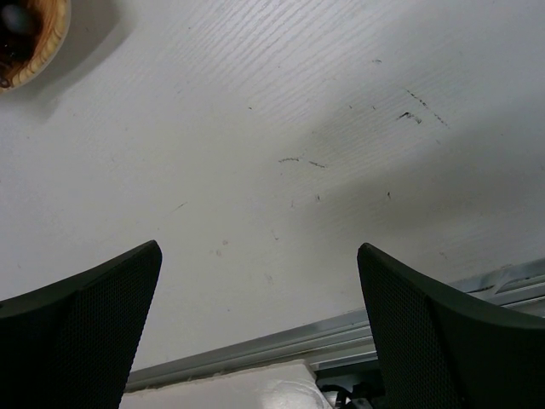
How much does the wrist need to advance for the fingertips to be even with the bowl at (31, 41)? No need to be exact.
about 18cm
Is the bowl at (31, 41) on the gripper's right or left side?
left
